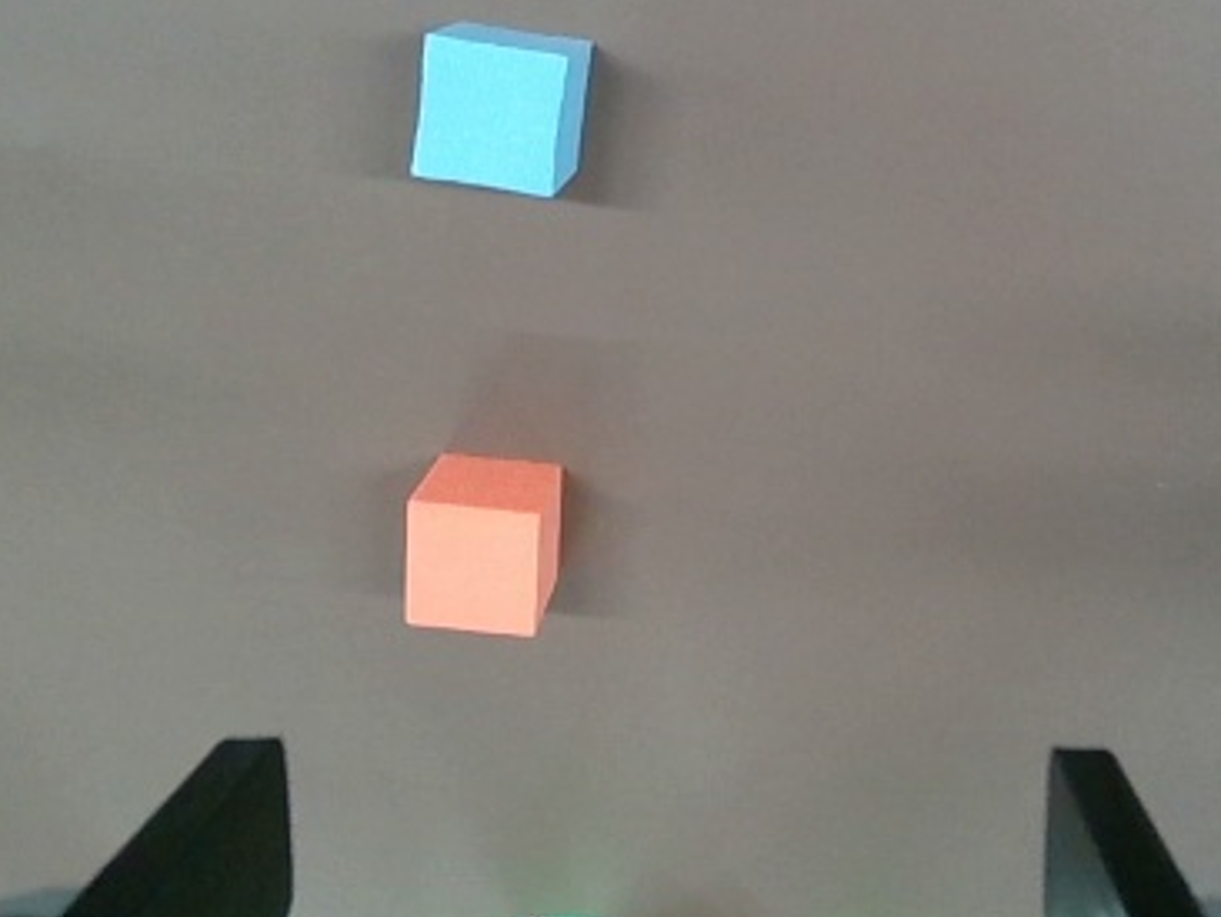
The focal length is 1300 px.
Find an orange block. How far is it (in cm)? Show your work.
Location: (488, 548)
Edge pixels: (474, 630), (491, 457)
Size in pixels = √((491 − 474)² + (630 − 457)²) = 174 px
Physical size ≈ 8.2 cm
Depth = focal length × physical size / size in pixels = 1300 × 8.2 / 174 = 61.3 cm
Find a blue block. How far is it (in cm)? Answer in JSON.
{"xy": [502, 111], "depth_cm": 52.3}
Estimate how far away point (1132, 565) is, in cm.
64.4
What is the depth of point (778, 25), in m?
0.575
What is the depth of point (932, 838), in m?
0.691
